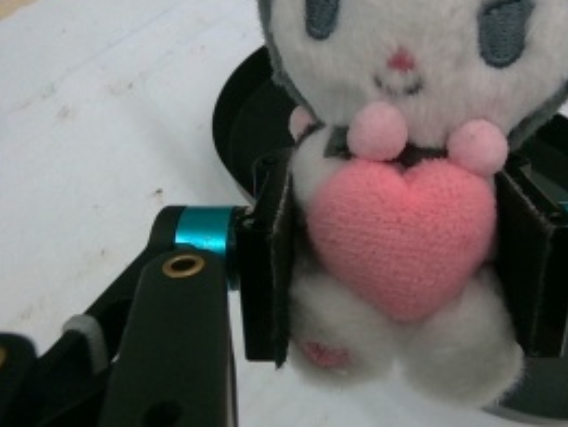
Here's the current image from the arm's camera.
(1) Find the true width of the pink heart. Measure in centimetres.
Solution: 2.8 centimeters
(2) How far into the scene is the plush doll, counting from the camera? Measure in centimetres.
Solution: 7.0 centimeters
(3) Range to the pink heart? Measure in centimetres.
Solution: 7.5 centimeters
